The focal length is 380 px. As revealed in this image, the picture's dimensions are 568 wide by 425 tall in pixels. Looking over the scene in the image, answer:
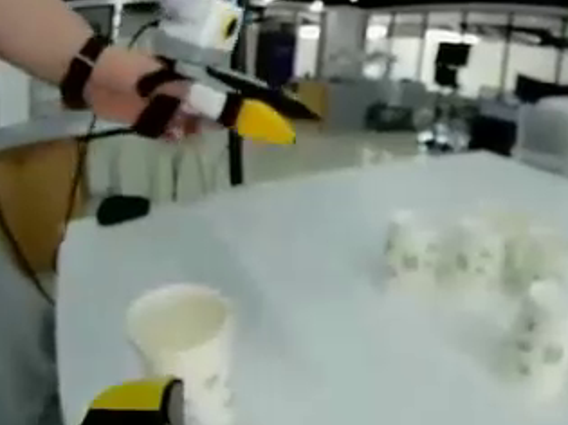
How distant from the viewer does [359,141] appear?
5.16 meters

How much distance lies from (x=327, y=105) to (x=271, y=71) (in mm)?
1427

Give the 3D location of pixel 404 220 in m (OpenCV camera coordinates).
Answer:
(0.128, 0.009, 0.394)

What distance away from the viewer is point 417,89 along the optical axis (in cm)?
571.9

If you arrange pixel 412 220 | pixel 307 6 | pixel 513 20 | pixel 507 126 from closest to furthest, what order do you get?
pixel 412 220 → pixel 507 126 → pixel 513 20 → pixel 307 6

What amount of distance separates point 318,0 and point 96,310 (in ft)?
21.13

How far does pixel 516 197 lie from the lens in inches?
28.22

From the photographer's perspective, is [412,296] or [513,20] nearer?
[412,296]

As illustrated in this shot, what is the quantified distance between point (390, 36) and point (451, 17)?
41.48 inches

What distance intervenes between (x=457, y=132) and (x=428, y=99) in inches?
36.75

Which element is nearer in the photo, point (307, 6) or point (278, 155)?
point (278, 155)

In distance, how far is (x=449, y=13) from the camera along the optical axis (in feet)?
16.77

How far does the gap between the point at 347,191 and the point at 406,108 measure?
5538mm

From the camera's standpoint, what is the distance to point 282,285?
0.43 metres

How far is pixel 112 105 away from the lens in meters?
0.34

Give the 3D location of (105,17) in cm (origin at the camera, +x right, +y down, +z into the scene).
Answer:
(-335.6, -323.6, 552.4)

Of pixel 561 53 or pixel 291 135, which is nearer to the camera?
pixel 291 135

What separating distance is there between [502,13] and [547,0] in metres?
0.83

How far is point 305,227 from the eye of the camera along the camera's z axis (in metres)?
0.58

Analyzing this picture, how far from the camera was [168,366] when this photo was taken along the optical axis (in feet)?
0.68

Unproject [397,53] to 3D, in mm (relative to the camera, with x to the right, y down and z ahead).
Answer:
(1697, -2596, 5607)

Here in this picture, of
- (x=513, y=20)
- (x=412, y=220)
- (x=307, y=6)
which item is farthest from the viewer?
(x=307, y=6)

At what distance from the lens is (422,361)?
0.994 ft
